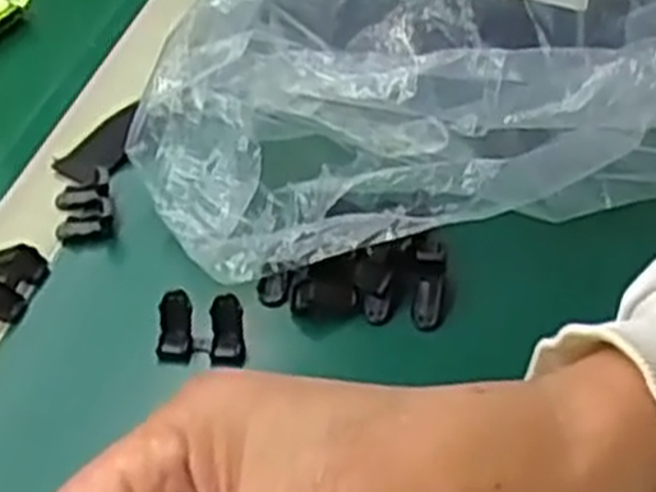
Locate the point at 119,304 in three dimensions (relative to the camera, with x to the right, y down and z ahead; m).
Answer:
(-0.099, 0.028, 0.489)

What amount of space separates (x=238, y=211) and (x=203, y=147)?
0.120 ft

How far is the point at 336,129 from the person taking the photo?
503mm

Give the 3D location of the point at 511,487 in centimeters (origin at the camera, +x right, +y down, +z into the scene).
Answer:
(3.7, 4.9, 20.1)

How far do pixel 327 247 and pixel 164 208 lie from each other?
88 mm

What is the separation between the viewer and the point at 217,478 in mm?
214

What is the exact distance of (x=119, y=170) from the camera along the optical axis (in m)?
0.507

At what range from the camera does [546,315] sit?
1.612 ft

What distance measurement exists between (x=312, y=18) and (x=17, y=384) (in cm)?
24.0

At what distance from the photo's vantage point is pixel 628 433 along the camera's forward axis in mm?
211

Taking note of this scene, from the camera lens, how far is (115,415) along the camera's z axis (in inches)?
18.21

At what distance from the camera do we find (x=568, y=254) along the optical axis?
19.21 inches

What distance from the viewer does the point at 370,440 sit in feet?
0.674

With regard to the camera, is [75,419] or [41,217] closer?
[75,419]

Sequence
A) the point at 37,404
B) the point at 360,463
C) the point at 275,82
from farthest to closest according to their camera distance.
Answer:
the point at 275,82 → the point at 37,404 → the point at 360,463

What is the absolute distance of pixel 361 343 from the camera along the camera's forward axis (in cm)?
45.5

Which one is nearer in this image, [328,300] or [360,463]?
[360,463]

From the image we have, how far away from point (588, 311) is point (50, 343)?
0.260m

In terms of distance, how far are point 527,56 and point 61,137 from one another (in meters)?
0.245

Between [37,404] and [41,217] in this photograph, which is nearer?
[37,404]

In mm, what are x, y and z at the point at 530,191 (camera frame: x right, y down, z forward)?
(97, -26, 470)

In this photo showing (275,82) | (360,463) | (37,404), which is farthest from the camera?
(275,82)

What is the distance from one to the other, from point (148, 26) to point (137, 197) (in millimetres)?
119
